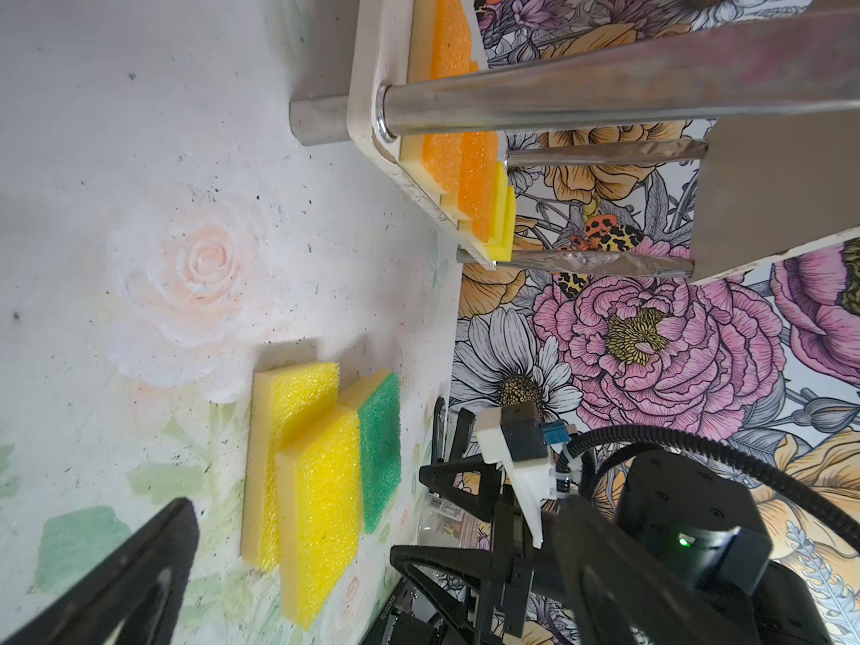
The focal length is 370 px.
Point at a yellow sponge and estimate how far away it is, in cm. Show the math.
Location: (317, 464)
Edge pixels: (317, 420), (322, 606)
Apparent size = sqrt((322 - 317)^2 + (606 - 420)^2) = 186 px
Real size: about 11.8 cm
Distance from the camera = focal length * real size / apparent size = 370 * 11.8 / 186 = 23.5 cm
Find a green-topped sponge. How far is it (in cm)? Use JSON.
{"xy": [372, 395], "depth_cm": 30.0}
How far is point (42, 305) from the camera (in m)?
0.132
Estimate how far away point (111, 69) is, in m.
0.145
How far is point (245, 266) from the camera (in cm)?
21.6
